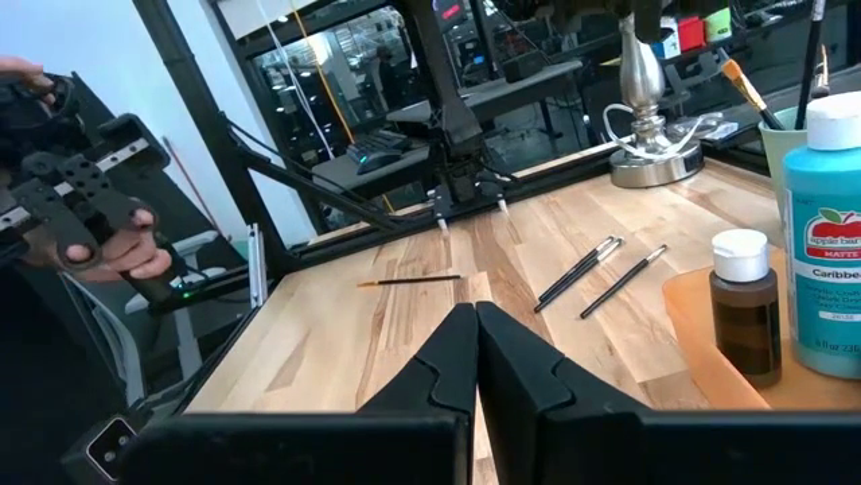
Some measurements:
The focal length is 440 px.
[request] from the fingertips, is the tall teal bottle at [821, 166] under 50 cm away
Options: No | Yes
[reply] Yes
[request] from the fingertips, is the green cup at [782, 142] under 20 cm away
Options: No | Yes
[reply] No
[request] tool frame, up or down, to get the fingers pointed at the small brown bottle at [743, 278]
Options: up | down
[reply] down
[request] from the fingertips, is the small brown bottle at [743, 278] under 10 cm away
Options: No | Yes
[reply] No
